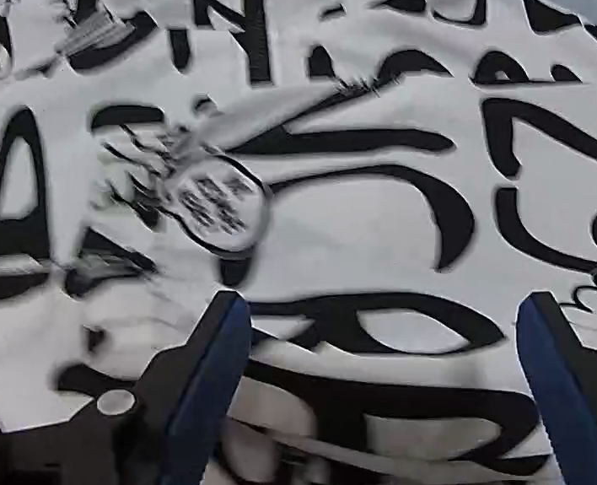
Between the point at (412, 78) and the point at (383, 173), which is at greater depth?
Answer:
The point at (412, 78)
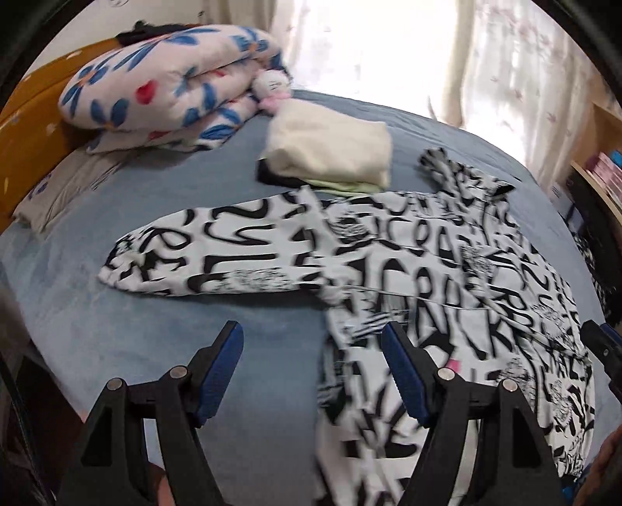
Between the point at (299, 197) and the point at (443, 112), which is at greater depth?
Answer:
The point at (443, 112)
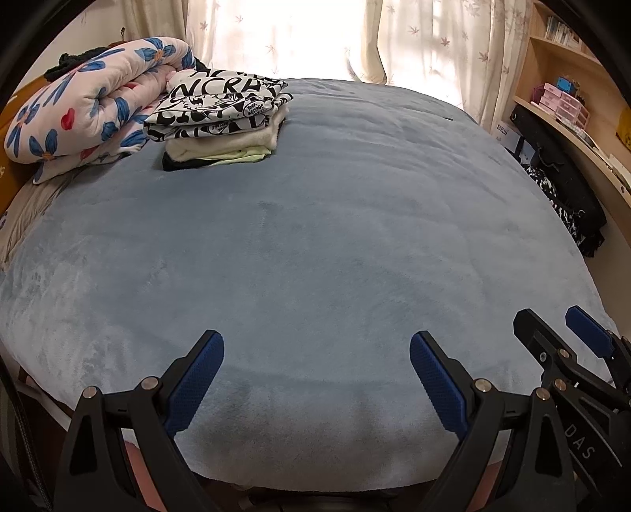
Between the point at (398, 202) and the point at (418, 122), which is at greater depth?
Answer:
The point at (418, 122)
